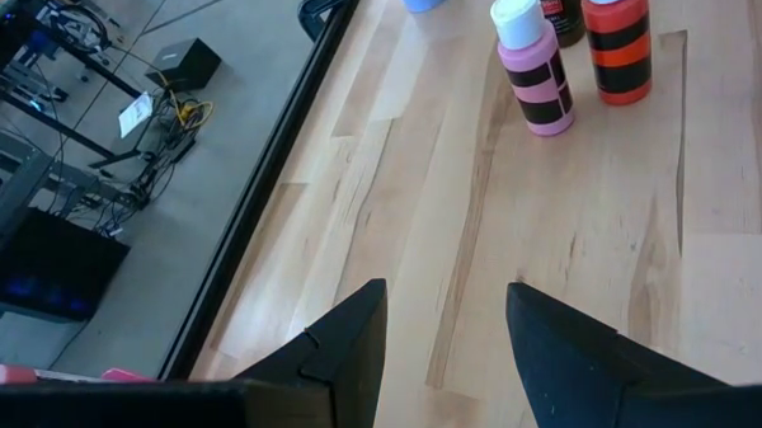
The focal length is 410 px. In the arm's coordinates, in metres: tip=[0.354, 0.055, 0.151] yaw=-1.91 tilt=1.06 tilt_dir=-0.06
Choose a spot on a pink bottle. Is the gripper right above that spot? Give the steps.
Pink bottle: at (526, 32)
Where the gripper would land: (553, 412)
Gap right in the picture ~ 0.040 m (as if seen from straight overhead; perspective puts the point's pixel left of the landing spot)
Gap up in the picture ~ 0.171 m
Picture right, in the arm's axes = (cos(yaw), sin(yaw)) = (cos(-1.91), sin(-1.91)) = (-0.333, -0.943)
Picture up, in the arm's axes = (-sin(yaw), cos(yaw)) = (0.943, -0.333)
Move = gap right * picture right + gap up * picture up = 0.040 * (-0.333, -0.943) + 0.171 * (0.943, -0.333) = (0.148, -0.095) m
Goal = tip + move = (0.354, 0.055) + (0.148, -0.095) = (0.502, -0.040) m
Distance to move = sqrt(0.148**2 + (-0.095)**2) = 0.176 m
Lined up (within 0.02 m)? 0.176 >= 0.02, so no
